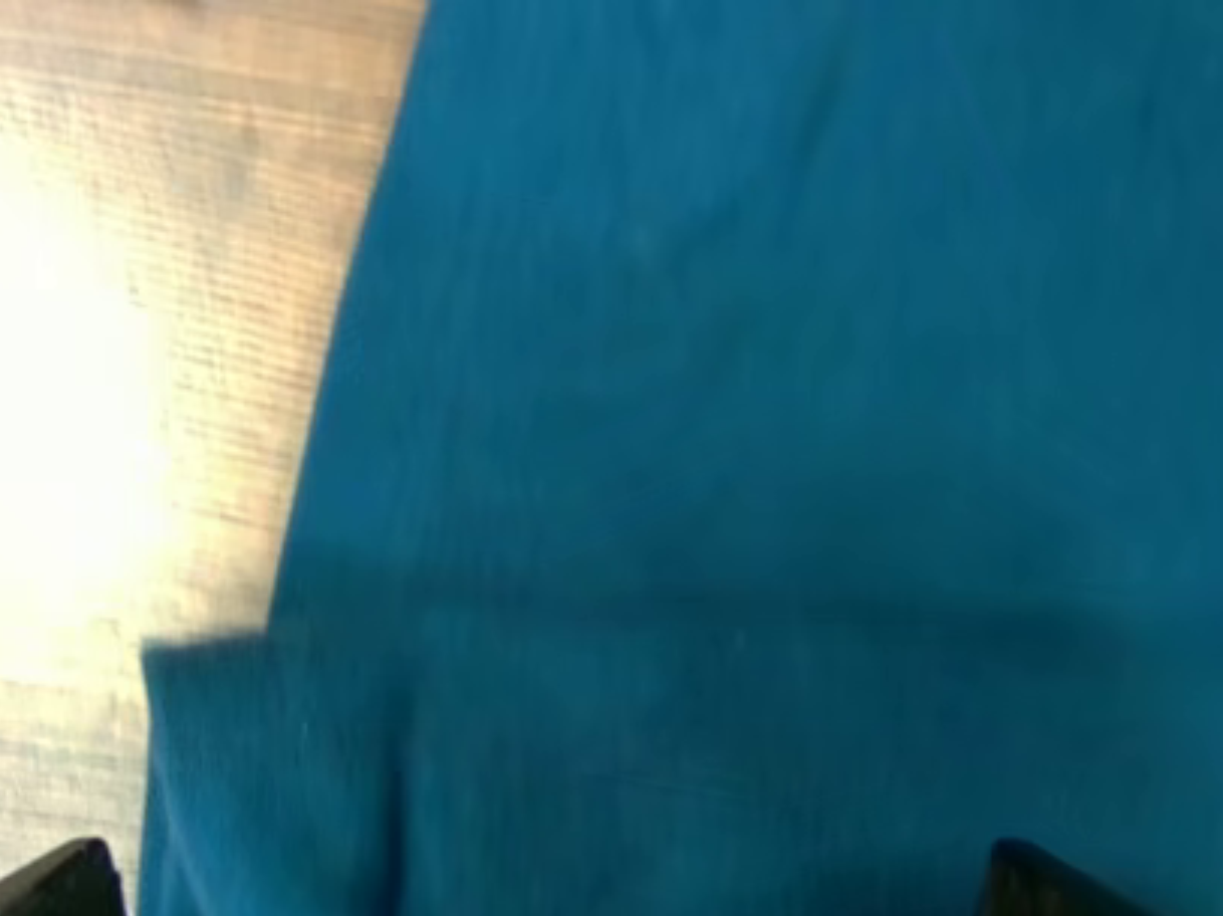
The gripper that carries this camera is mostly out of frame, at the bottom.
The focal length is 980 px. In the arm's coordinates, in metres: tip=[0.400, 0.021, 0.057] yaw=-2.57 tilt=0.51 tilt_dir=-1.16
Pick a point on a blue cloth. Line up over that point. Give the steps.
Blue cloth: pixel (908, 501)
Spot straight below the gripper: (517, 774)
Gap right in the image ≈ 0.067 m
Gap up in the image ≈ 0.046 m
Image right, in the arm's axes = (cos(yaw), sin(yaw)) = (cos(-2.57), sin(-2.57)) = (-0.841, -0.541)
Image up, in the arm's axes = (-sin(yaw), cos(yaw)) = (0.541, -0.841)
Move = gap right × image right + gap up × image up = 0.067 × (-0.841, -0.541) + 0.046 × (0.541, -0.841) = (-0.031, -0.075) m
Goal = tip + move = (0.400, 0.021) + (-0.031, -0.075) = (0.369, -0.054) m
Distance to move = √((-0.031)² + (-0.075)²) = 0.081 m
Lined up before the move (within 0.02 m)? 0.081 ≥ 0.02, so no
